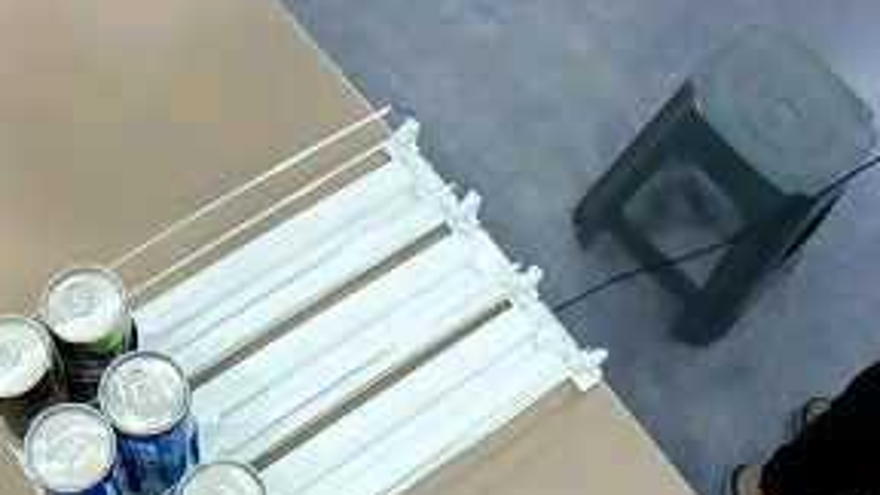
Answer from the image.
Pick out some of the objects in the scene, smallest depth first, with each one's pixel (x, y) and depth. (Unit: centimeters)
1. soda can: [87, 313]; 63.6 cm
2. gray plastic stool: [762, 117]; 152.7 cm

